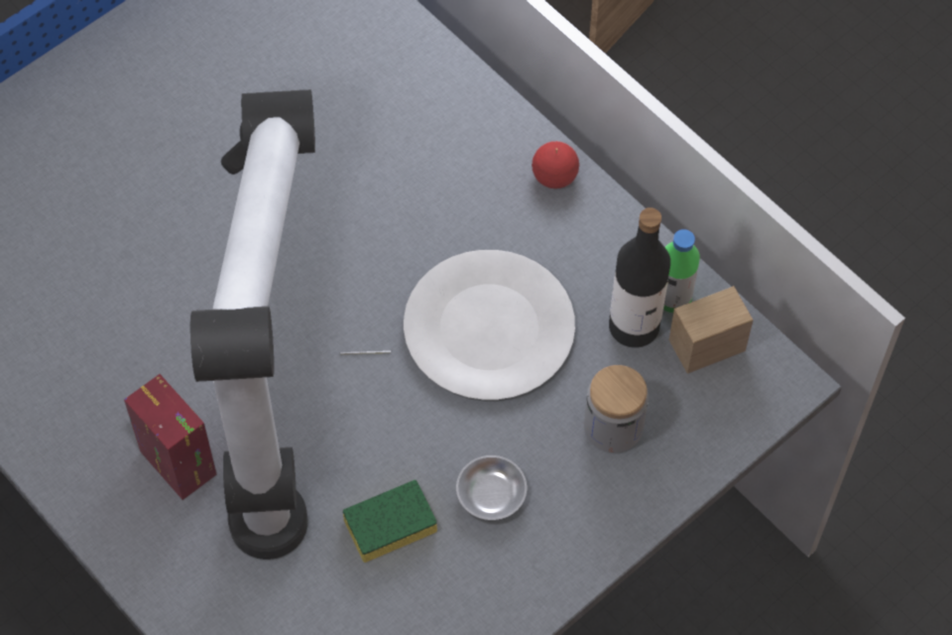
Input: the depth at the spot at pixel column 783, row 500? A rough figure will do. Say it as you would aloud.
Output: Three hundred sixty centimetres
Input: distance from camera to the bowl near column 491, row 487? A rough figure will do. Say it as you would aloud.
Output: Two hundred ninety-one centimetres
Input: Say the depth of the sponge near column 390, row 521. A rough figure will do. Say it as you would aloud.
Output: Two hundred eighty-five centimetres
